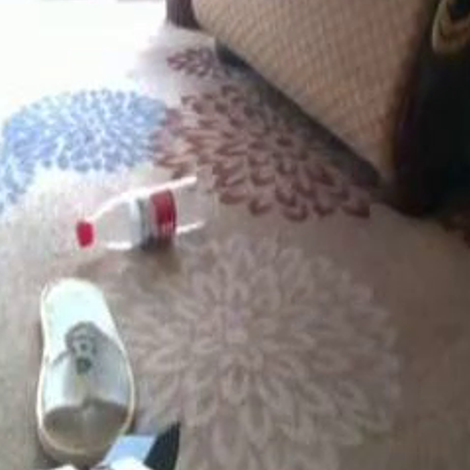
- I'm curious how long the small red-capped bottle at (134, 219) is. Answer in inches.
- 8.1 in
- What distance is the small red-capped bottle at (134, 219) from the camera at in inches?
- 38.2 in
